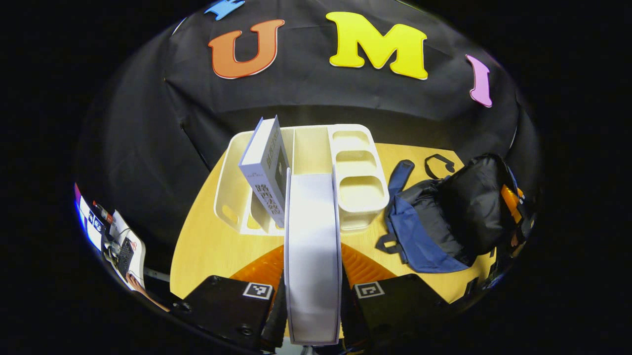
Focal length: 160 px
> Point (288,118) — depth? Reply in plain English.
Measured from the camera, point (288,118) is 54.0 centimeters away.
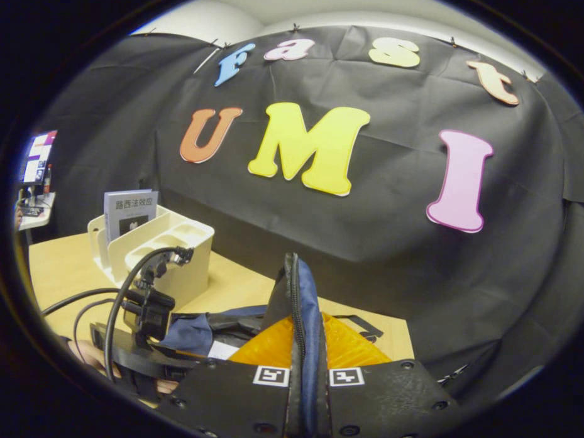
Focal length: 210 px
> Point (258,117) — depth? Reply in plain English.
Measured from the camera, point (258,117) is 67.2 centimeters away.
